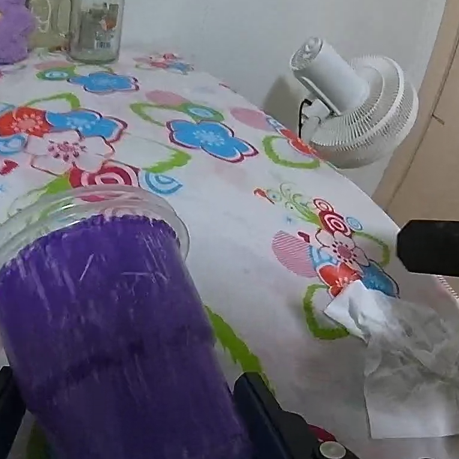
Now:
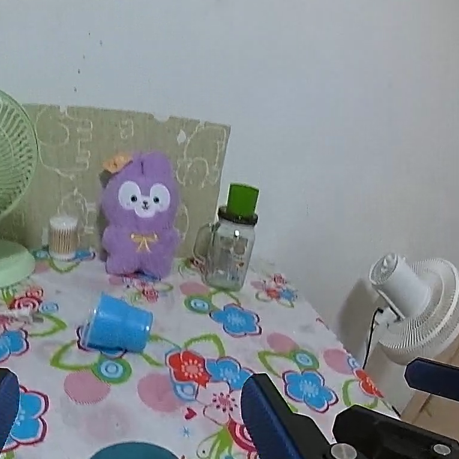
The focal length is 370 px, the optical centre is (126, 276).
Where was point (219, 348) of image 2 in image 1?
[72, 103]
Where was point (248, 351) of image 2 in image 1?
[116, 103]
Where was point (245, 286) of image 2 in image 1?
[123, 59]
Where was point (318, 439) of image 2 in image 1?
on the gripper
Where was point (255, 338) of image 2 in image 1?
[128, 94]
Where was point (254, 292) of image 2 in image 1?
[134, 63]
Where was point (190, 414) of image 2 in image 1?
[9, 167]
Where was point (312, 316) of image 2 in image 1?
[213, 81]
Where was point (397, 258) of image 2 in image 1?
[322, 42]
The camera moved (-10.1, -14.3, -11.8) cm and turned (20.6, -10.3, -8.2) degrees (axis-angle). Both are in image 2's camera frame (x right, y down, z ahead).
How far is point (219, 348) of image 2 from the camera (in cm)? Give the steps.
Match in image 1: (72, 103)
Lens distortion: too large to triangulate
Depth ≈ 49.6 cm
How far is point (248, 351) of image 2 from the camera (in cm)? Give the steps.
Match in image 1: (116, 103)
Lens distortion: too large to triangulate
Depth ≈ 49.6 cm
